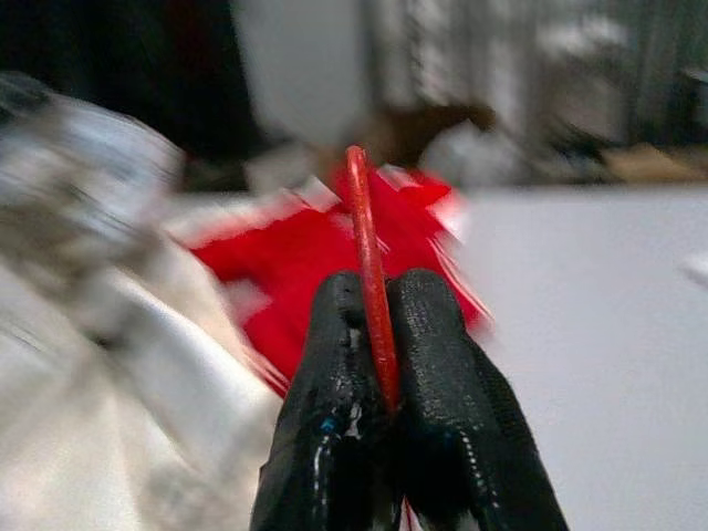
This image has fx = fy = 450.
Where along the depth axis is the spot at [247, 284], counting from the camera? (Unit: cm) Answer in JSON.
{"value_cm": 37.5}

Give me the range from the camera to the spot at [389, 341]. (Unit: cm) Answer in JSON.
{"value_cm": 6.6}

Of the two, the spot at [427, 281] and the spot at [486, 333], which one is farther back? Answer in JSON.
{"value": "spot at [486, 333]"}

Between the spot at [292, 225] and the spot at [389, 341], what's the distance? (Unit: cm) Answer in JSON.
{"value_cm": 37.4}

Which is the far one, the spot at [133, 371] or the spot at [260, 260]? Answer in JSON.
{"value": "spot at [260, 260]"}

